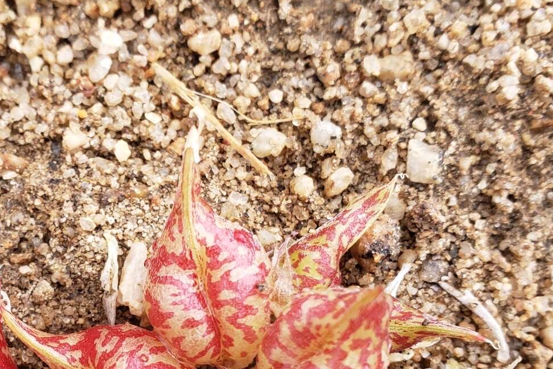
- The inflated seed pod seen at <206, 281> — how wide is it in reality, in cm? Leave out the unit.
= 1.2
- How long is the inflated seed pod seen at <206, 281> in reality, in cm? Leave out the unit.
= 2.3
